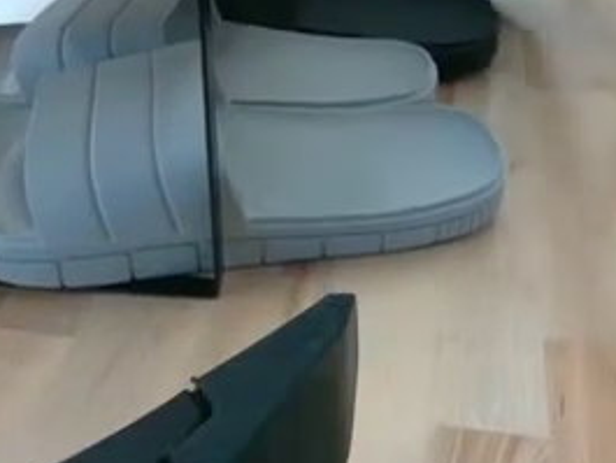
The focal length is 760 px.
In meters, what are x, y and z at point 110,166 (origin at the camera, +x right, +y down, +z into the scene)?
(-0.073, -0.025, 0.302)

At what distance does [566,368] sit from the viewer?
254mm

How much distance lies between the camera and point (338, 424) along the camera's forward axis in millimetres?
95

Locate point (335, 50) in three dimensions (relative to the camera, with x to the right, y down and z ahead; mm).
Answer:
(17, -101, 419)

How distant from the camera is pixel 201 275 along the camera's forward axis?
30.3 cm

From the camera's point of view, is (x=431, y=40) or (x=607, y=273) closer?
(x=607, y=273)

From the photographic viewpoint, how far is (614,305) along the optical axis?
0.904 feet

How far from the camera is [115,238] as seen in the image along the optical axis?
30.5 cm

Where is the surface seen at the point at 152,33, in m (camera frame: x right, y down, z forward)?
(-0.065, -0.085, 0.335)

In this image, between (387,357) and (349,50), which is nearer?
(387,357)

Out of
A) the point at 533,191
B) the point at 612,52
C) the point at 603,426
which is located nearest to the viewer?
the point at 603,426

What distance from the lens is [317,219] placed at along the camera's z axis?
309 millimetres

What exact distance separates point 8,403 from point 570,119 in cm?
29.3

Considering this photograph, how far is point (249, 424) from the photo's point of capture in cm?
7.1

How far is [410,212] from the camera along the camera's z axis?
309 mm

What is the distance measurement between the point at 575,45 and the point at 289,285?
11.28 inches

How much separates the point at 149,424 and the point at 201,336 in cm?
20.6

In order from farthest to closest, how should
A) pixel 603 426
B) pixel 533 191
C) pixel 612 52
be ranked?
1. pixel 612 52
2. pixel 533 191
3. pixel 603 426

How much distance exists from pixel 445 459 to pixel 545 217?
0.131m

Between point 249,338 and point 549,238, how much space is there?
0.130m

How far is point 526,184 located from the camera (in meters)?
0.341

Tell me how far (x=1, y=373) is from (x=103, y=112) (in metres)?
0.101

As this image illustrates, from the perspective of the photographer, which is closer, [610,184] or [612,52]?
[610,184]
